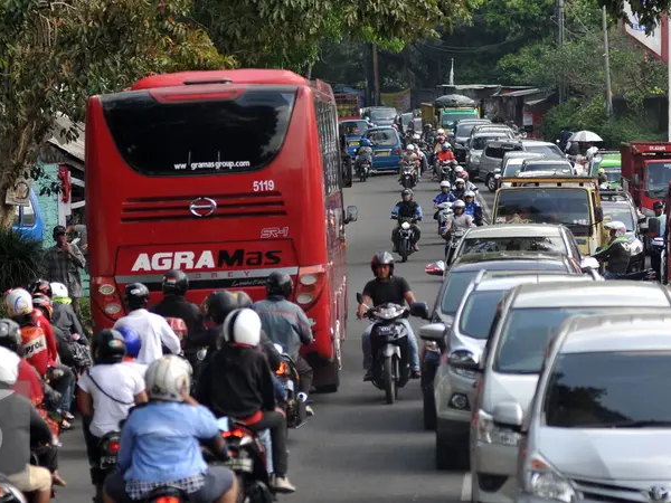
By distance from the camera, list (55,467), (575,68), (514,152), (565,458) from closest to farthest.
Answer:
(565,458) → (55,467) → (514,152) → (575,68)

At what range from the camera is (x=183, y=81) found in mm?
16021

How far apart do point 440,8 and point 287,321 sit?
13.1 metres

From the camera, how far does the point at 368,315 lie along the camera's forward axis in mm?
15919

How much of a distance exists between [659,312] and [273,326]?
4573mm

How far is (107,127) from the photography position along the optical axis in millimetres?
15060

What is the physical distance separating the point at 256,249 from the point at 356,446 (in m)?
2.62

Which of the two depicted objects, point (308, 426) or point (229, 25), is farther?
point (229, 25)

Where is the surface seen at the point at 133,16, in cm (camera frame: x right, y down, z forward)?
(-265, -309, 1953)

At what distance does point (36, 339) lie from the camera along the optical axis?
12.5 meters

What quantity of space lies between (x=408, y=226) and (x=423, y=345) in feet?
59.6

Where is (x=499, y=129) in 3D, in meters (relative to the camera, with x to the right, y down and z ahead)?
(6.59, -4.92, 59.71)

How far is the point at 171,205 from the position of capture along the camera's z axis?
49.7 ft

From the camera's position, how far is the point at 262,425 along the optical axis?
9.91 metres

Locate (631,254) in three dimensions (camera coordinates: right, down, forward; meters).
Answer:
(4.84, 0.05, 24.29)

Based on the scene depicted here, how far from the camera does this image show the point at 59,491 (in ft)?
40.0

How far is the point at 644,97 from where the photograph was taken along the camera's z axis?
66899 millimetres

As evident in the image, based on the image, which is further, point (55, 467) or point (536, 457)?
point (55, 467)

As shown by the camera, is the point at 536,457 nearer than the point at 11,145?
Yes

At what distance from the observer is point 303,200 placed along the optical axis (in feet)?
50.2

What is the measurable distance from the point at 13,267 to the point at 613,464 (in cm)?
1589

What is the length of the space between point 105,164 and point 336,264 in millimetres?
3924

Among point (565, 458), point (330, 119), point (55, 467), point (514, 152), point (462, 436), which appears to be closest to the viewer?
point (565, 458)
